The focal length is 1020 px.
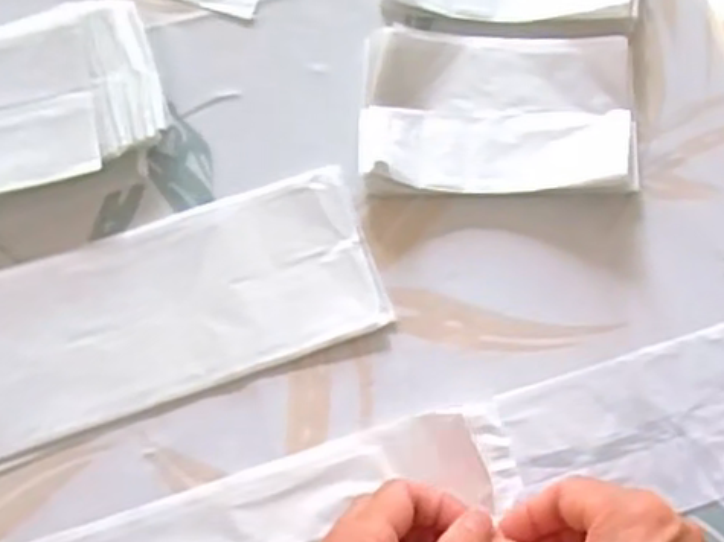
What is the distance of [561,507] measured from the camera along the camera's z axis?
0.406m

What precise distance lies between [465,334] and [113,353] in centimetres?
15.8

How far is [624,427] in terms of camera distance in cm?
45.5

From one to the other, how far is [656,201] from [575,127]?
53 mm

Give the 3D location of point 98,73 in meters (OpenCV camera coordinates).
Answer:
(-0.123, -0.094, 0.495)

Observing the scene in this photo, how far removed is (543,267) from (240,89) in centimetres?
17.1

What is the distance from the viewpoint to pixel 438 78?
1.619 feet

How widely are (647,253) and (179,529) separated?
0.244 metres

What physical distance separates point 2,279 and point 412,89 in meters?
0.209

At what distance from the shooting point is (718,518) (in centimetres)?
44.5

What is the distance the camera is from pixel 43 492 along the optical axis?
0.473m

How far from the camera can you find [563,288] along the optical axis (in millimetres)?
474

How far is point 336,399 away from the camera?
1.538ft

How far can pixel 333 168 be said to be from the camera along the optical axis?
19.45 inches

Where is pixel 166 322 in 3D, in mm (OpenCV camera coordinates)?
(-87, 22, 481)

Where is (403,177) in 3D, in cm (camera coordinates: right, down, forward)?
(2.0, -4.4, 47.4)

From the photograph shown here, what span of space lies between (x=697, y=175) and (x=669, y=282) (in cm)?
5.5

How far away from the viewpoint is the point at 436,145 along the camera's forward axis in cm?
48.4
